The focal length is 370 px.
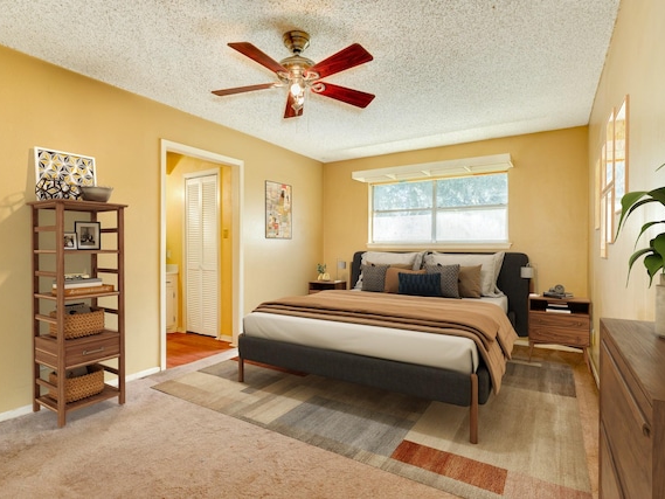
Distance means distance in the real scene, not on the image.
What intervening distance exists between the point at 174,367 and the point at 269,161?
2747mm

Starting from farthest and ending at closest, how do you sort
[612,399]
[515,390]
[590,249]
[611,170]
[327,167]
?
[327,167]
[590,249]
[515,390]
[611,170]
[612,399]

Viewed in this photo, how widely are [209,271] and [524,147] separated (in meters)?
4.25

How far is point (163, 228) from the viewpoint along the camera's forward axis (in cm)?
362

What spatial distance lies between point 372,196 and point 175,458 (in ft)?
14.4

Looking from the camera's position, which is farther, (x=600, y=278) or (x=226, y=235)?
(x=226, y=235)

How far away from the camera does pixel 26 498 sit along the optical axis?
176 centimetres

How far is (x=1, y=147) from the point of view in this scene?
256 cm

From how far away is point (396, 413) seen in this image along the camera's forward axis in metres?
2.71

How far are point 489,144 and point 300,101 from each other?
122 inches

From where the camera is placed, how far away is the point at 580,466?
2041mm

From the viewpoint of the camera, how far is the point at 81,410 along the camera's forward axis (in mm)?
2695

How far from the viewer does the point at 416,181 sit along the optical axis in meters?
5.37

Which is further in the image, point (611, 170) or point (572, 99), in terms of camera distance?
point (572, 99)

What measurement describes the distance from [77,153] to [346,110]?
242 centimetres

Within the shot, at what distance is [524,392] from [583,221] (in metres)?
2.32

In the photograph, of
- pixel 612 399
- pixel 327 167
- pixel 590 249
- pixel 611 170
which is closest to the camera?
pixel 612 399

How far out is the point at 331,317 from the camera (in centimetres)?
302

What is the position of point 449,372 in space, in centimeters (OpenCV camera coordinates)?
(73, 77, 237)

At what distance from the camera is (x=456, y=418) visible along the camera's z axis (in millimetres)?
2608

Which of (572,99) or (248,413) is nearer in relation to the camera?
(248,413)

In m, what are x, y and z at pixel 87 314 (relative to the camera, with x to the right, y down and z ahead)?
(-1.76, 0.47, 2.65)

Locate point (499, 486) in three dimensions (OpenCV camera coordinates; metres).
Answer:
(0.83, 1.17, 1.88)
